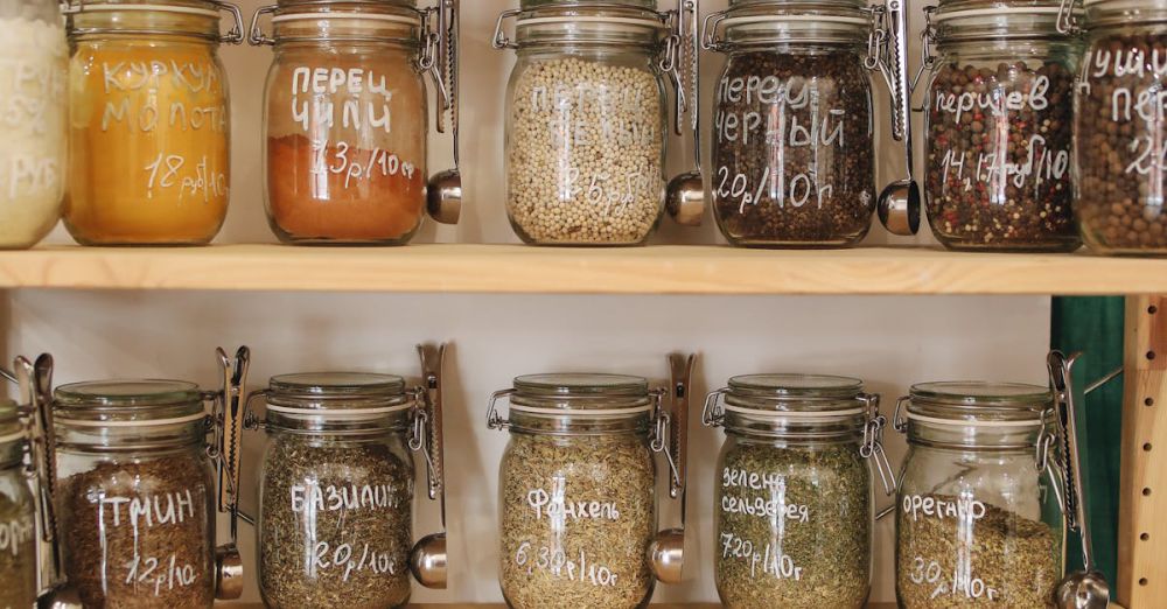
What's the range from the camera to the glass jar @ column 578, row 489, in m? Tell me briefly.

Roughly 1.36 meters.

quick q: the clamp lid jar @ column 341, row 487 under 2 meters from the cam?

yep

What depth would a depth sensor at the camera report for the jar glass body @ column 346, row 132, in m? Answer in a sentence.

I'd say 1.32 meters.

